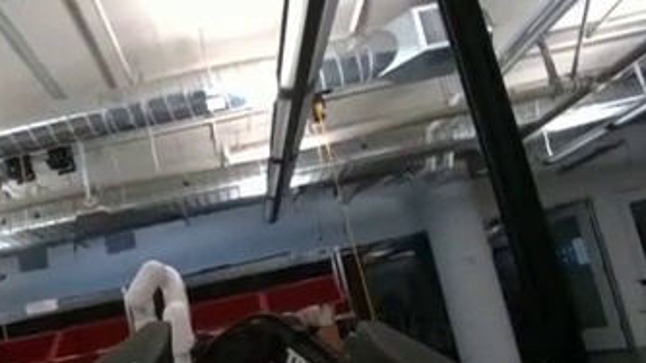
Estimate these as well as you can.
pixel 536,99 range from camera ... 5.41 meters
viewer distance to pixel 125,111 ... 3.94 meters
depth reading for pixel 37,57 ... 3.51 meters
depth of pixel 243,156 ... 5.27 meters
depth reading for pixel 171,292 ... 2.43 meters
